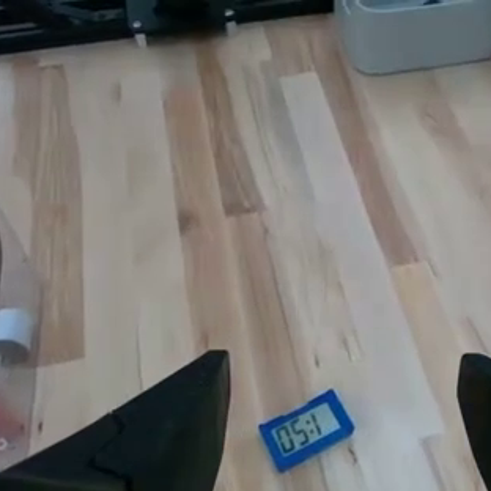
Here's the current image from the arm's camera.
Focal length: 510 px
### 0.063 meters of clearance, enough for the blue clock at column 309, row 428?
Yes.

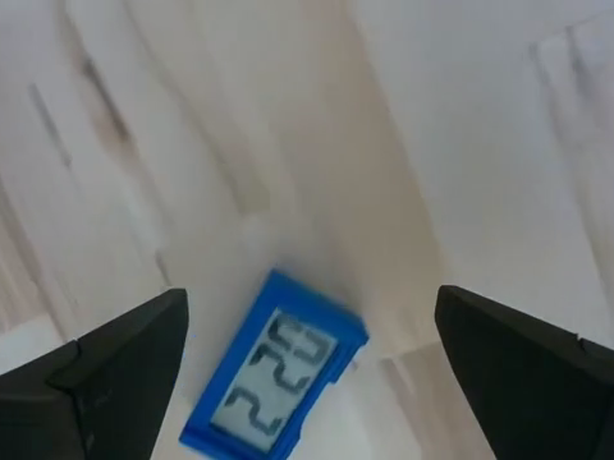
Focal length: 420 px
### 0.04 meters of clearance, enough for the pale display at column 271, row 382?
Yes.

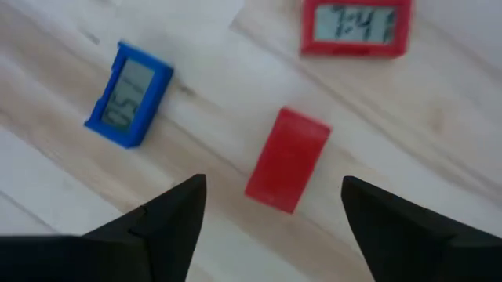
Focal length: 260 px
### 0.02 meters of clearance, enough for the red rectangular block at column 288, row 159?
No.

